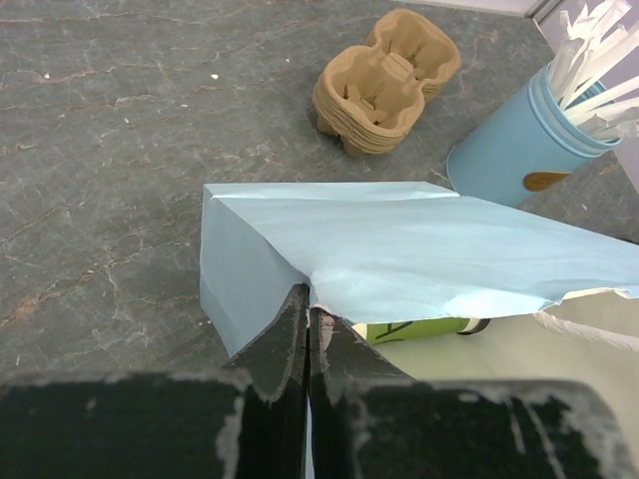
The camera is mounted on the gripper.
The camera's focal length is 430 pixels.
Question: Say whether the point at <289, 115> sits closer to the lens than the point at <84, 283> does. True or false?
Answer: false

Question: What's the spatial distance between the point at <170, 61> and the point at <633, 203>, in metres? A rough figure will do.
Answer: approximately 0.70 m

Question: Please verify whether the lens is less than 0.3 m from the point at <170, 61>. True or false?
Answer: false

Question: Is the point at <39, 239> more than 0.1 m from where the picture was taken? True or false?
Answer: true

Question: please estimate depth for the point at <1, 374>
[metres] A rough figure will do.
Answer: approximately 0.29 m

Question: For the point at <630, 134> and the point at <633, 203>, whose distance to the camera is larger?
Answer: the point at <633, 203>

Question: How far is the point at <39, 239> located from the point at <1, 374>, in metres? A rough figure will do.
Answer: approximately 0.10 m

